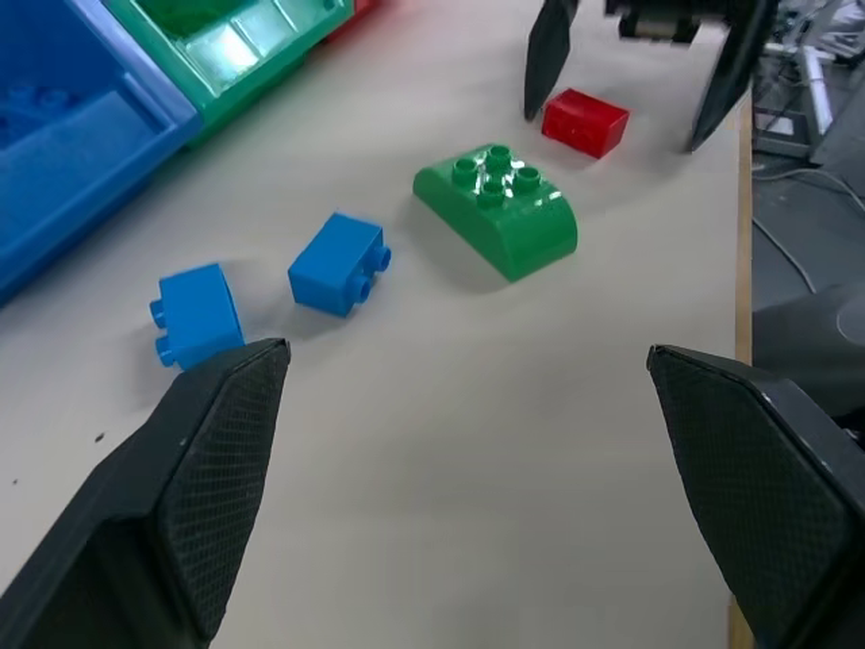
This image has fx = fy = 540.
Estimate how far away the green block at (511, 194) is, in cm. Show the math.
Actual span ~ 3.7 cm
Edge pixels: (468, 242), (536, 168)
Apparent span = sqrt((536 - 468)**2 + (242 - 168)**2) = 100 px
Depth = focal length * actual span / apparent span = 540 * 3.7 / 100 = 20.0 cm
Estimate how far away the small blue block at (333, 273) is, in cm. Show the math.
Actual span ~ 3.5 cm
Edge pixels: (312, 307), (367, 222)
Apparent span = sqrt((367 - 312)**2 + (307 - 222)**2) = 101 px
Depth = focal length * actual span / apparent span = 540 * 3.5 / 101 = 18.7 cm
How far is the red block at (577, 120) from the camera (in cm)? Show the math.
Actual span ~ 3.6 cm
Edge pixels: (546, 109), (621, 137)
Apparent span = sqrt((621 - 546)**2 + (137 - 109)**2) = 80 px
Depth = focal length * actual span / apparent span = 540 * 3.6 / 80 = 24.3 cm
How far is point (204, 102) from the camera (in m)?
0.203
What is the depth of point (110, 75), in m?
0.187
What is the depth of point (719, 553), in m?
0.079
